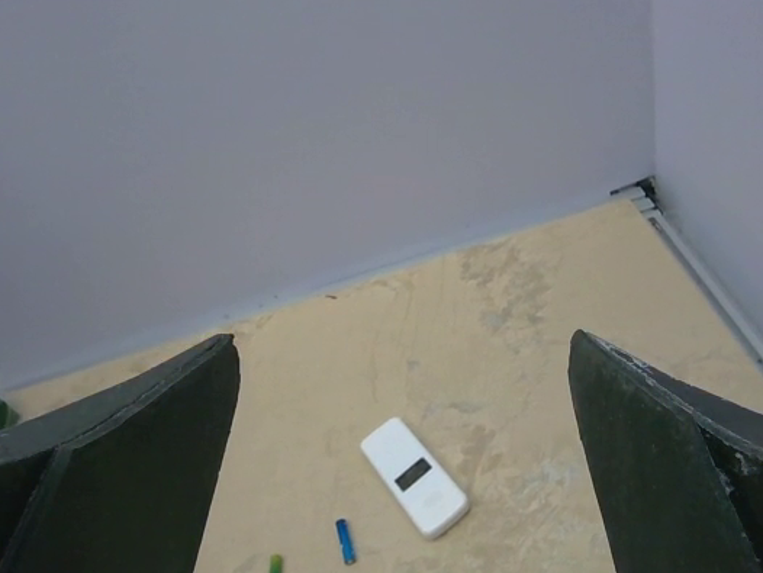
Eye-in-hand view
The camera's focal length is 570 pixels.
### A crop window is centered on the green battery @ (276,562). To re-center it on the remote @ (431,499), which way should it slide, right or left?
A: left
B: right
B

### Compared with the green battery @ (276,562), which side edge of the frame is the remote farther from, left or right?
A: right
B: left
B

